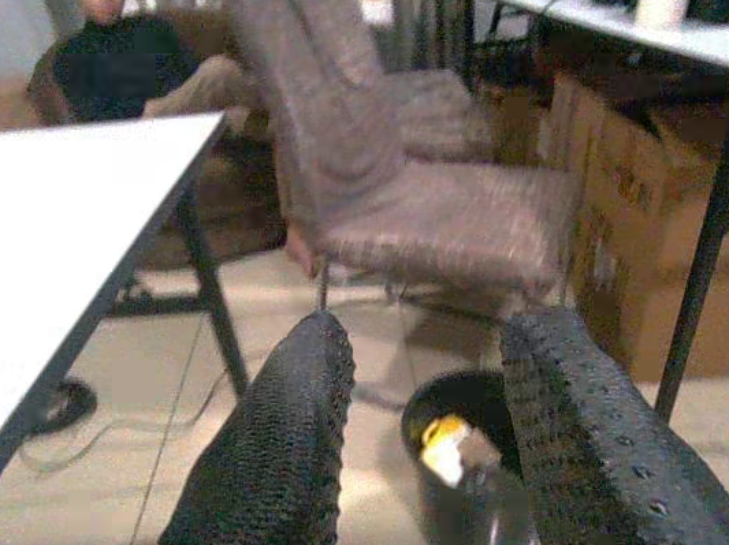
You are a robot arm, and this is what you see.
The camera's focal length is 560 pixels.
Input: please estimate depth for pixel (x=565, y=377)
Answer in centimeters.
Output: 7.2 centimeters
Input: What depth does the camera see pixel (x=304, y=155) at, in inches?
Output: 38.5 inches
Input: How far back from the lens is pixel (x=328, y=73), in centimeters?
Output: 106.5 centimeters
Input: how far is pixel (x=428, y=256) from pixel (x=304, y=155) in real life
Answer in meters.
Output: 0.277 meters
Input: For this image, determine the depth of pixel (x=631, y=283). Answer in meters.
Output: 1.093 meters
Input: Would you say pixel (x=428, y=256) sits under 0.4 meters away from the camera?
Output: no
